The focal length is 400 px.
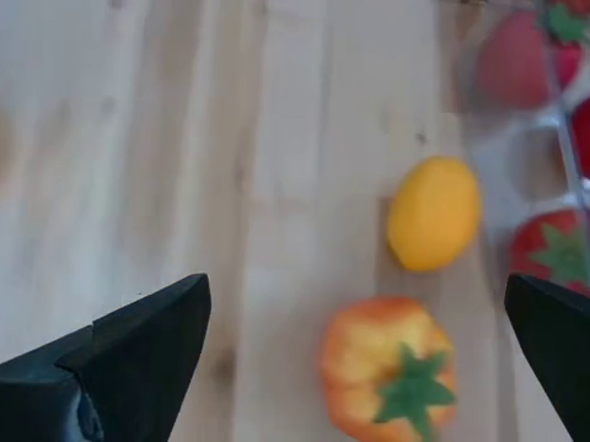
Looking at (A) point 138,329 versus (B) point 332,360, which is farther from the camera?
(B) point 332,360

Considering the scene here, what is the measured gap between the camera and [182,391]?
93 mm

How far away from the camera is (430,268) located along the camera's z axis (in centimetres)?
24.3

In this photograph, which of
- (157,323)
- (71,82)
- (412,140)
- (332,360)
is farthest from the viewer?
(412,140)

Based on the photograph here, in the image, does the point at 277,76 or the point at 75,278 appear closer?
the point at 75,278

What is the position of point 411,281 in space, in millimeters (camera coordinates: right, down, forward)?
(80, 42, 269)

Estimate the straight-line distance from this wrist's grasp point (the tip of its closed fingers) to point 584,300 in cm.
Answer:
5.3

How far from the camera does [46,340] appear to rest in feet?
0.750

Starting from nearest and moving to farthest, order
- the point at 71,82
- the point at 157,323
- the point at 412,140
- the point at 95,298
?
the point at 157,323, the point at 95,298, the point at 71,82, the point at 412,140

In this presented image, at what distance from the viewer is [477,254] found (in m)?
0.281

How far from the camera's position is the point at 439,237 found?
230mm

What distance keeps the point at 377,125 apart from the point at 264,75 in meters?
0.088

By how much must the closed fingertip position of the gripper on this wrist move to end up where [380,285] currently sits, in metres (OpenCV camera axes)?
(0.040, 0.023, 0.157)

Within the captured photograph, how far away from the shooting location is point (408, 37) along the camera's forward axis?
31.0 centimetres

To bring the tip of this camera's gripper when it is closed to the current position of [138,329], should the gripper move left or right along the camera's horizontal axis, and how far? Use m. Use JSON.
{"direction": "left", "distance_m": 0.047}

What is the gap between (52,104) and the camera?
0.256 meters

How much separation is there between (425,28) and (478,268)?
7.67 inches

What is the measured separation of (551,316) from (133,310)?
91 mm

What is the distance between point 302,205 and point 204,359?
0.113 metres

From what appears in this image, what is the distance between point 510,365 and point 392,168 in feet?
0.533

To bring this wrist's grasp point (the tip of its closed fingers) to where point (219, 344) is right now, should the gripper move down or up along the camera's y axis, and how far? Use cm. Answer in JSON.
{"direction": "down", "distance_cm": 5.4}

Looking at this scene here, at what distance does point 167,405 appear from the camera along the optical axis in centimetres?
8.7

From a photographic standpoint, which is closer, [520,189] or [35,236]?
[35,236]

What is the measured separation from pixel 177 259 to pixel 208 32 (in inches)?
6.28

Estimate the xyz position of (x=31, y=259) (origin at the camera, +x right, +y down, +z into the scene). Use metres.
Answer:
(-0.150, 0.022, 0.236)

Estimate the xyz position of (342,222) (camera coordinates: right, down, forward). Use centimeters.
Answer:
(3.3, 0.1, 27.0)

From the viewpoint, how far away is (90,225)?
9.63 inches
